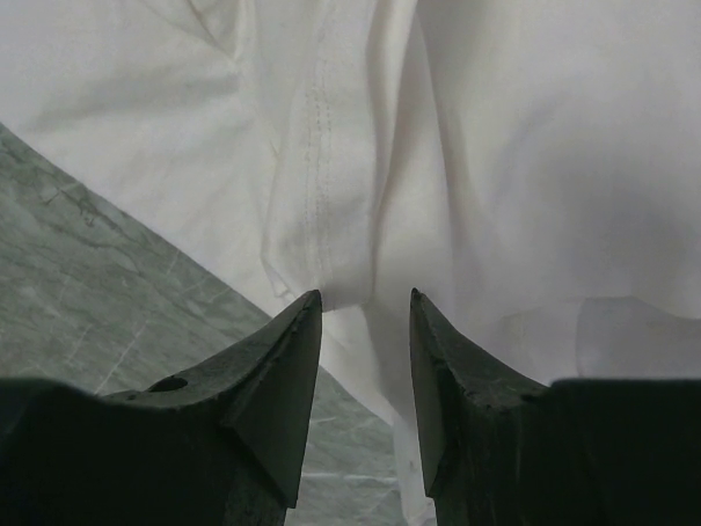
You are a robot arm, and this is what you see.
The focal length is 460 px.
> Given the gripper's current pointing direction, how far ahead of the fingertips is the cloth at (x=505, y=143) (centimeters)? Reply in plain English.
The remaining forward travel before the fingers are even with the cloth at (x=505, y=143) is 4.6 cm.
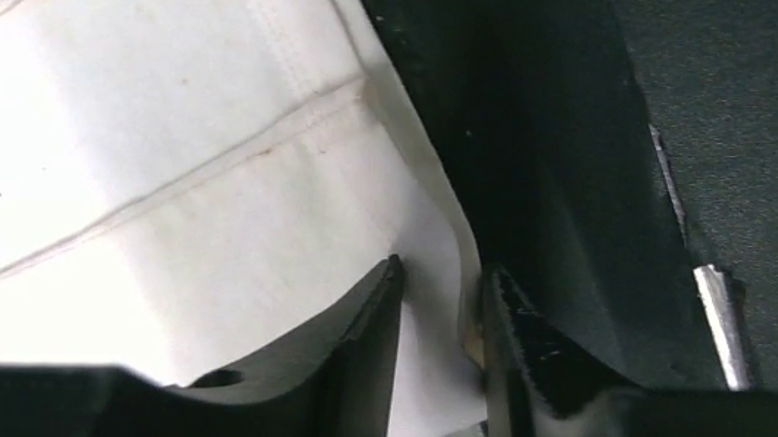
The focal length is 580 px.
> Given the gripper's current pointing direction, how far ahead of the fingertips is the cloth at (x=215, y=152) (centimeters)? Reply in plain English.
The remaining forward travel before the fingers are even with the cloth at (x=215, y=152) is 2.8 cm.
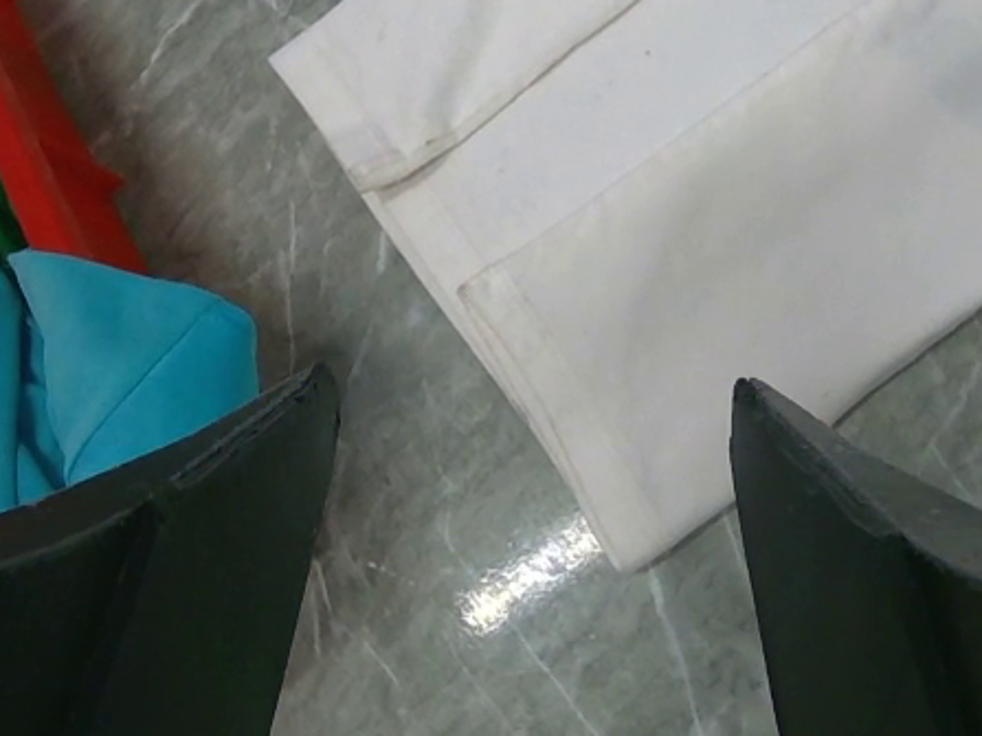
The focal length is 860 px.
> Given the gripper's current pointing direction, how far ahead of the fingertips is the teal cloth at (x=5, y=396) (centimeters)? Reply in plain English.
The remaining forward travel before the fingers are even with the teal cloth at (x=5, y=396) is 10.3 cm.
